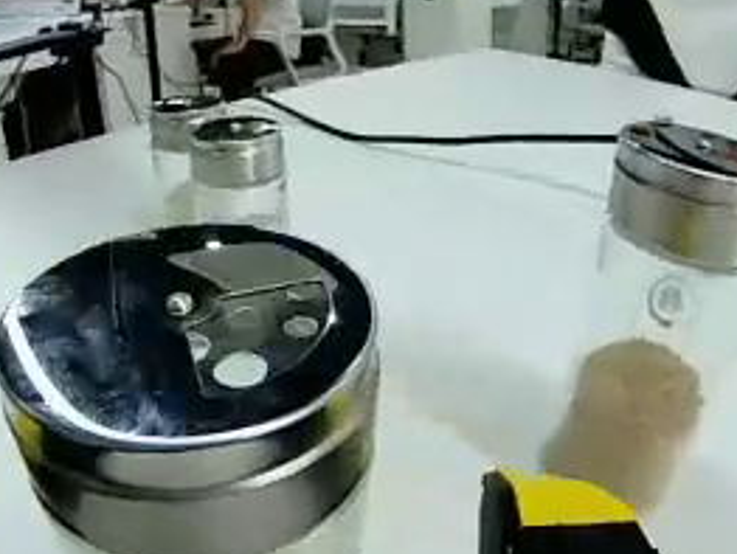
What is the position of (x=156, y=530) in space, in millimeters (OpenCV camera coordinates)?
(-23, 31, 62)

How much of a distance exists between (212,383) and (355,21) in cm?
349.2

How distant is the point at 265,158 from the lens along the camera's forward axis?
25.7cm

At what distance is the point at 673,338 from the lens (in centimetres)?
15.2

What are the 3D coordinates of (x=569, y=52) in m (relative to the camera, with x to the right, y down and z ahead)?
(1.613, -1.634, 4.138)

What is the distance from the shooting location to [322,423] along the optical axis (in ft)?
0.214

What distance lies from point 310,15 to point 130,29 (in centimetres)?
84.6

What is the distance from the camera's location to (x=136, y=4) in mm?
1710

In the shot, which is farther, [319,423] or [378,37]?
[378,37]

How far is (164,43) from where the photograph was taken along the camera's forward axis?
1969 millimetres

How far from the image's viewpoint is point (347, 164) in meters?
0.481

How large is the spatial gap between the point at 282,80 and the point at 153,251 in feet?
7.209

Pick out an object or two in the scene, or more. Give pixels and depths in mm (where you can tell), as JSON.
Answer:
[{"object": "clear seasoning bottle", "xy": [184, 521]}, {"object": "steel lid", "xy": [184, 352], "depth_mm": 68}]

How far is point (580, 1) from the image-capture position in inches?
161.77

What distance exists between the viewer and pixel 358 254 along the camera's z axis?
345mm

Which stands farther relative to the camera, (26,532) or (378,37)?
(378,37)

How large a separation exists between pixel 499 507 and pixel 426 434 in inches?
4.87

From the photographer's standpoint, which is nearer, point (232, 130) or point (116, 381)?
point (116, 381)
